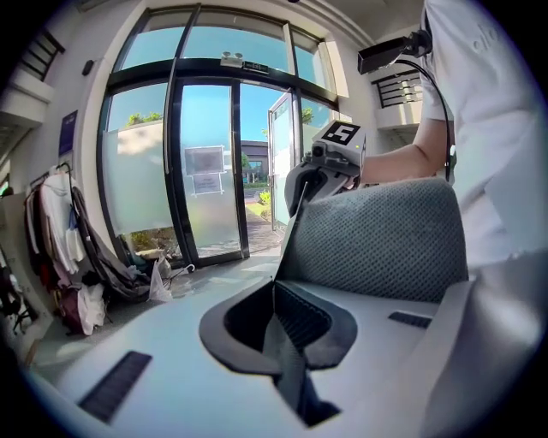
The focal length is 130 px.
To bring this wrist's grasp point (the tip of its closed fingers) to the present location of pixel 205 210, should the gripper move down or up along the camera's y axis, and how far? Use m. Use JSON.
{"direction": "up", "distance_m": 0.125}

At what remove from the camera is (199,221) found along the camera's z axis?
147.5cm

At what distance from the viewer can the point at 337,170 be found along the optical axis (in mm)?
190

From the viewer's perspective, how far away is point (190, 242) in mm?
1479

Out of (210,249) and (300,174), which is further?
(210,249)

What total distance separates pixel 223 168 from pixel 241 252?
117.1cm

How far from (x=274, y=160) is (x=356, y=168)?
2186 millimetres

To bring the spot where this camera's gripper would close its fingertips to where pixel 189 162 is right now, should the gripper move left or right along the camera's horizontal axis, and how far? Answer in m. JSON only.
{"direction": "left", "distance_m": 0.932}

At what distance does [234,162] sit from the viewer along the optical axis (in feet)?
4.617

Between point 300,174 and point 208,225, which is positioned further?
point 208,225

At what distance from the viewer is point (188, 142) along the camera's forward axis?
1.170 meters

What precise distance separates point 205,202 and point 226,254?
78.0 centimetres

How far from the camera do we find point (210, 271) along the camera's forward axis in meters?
1.570

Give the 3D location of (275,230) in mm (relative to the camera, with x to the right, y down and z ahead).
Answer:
(52, 300, 2628)

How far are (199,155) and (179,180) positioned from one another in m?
0.354

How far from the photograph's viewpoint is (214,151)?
131.0cm

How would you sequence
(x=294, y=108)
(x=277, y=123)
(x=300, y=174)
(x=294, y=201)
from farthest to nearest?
(x=277, y=123) → (x=294, y=108) → (x=300, y=174) → (x=294, y=201)

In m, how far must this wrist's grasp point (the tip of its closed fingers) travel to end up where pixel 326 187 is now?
0.137

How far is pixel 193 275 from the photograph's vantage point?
146.0 centimetres

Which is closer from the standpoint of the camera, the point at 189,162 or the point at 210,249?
the point at 189,162

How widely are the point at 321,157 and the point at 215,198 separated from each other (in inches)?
58.76

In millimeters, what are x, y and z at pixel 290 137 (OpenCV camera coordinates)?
(253, -1112, 1654)

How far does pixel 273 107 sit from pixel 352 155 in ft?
7.738

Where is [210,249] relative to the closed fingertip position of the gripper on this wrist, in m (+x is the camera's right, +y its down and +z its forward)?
(-0.856, 0.402, 1.521)

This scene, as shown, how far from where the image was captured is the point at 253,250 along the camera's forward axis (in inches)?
81.73

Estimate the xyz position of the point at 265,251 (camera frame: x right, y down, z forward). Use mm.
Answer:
(-111, 570, 2049)

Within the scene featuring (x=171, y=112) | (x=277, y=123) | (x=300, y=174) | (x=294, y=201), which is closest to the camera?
(x=294, y=201)
